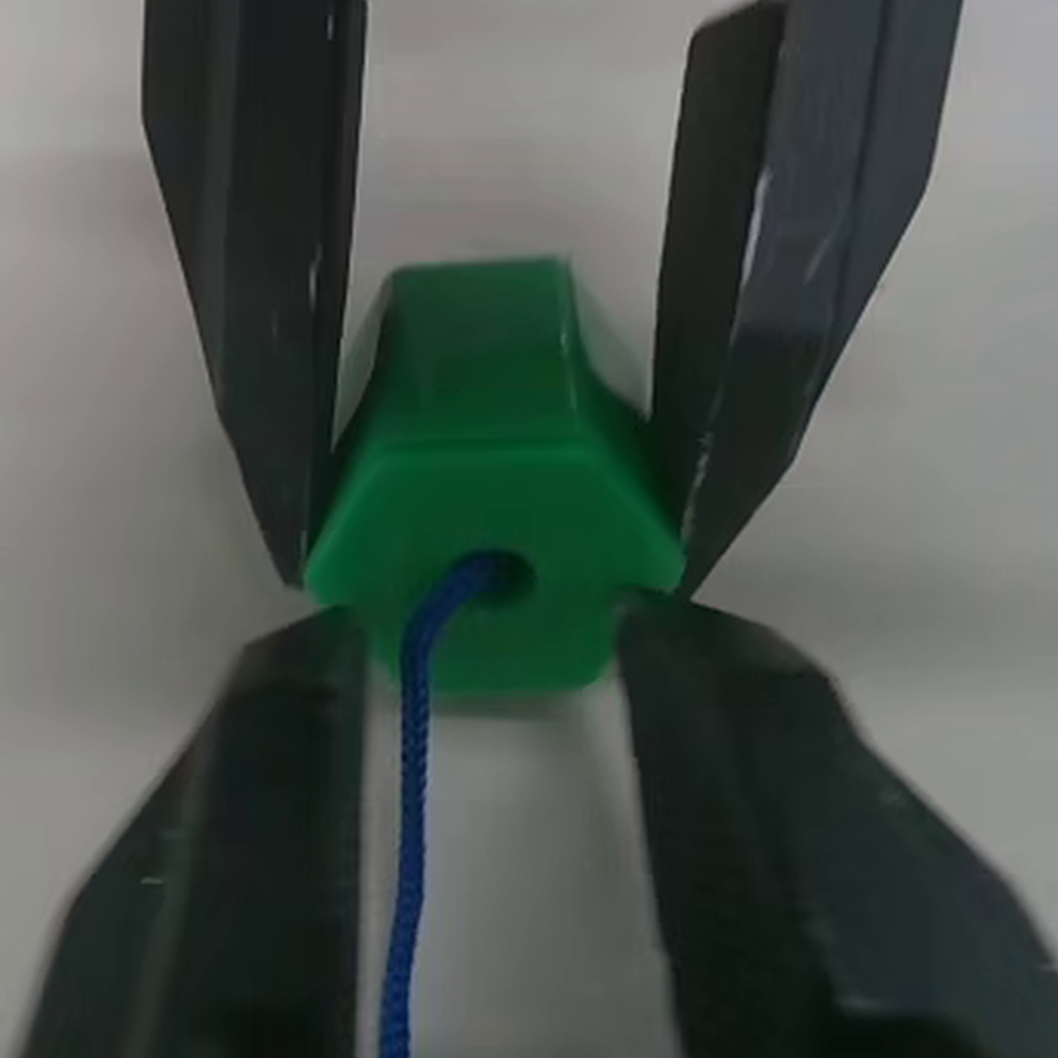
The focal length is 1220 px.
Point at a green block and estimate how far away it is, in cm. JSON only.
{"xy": [492, 440], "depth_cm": 9.0}
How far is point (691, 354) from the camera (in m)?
0.094
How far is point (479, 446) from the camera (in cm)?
9.0
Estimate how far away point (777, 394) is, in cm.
8.9
